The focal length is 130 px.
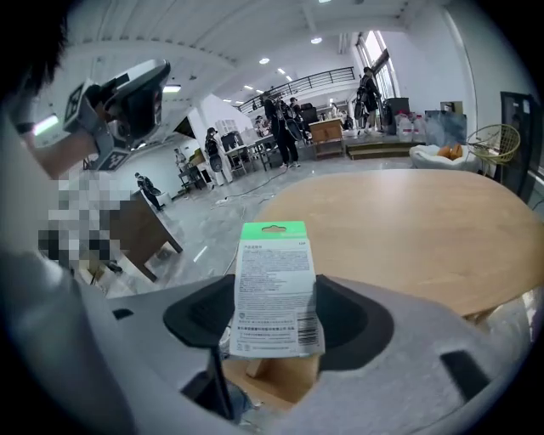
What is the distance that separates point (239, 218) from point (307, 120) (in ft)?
10.795

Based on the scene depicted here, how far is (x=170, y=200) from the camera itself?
4.598 metres

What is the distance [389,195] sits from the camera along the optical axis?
26.1 cm

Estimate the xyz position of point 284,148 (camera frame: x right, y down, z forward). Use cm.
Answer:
(21.9, -134.0, 245.3)

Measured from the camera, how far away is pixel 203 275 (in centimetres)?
82.6

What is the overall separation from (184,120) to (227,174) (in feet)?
10.320

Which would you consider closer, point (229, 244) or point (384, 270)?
point (384, 270)

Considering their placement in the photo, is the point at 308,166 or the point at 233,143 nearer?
the point at 308,166

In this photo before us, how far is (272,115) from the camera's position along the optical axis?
209.7 cm

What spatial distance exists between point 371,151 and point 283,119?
5.721 feet

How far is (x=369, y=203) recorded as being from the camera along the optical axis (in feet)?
0.881

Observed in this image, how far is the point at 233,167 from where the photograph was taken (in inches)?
149.68

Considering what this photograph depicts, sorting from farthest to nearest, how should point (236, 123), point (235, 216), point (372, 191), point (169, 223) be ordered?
point (236, 123)
point (169, 223)
point (235, 216)
point (372, 191)

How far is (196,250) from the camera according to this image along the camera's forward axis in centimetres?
112.3

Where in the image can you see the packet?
(274,290)

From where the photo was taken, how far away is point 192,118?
3285mm

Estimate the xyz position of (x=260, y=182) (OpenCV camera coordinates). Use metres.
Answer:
(-0.252, -0.598, 2.402)

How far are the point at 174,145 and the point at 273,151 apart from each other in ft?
17.542
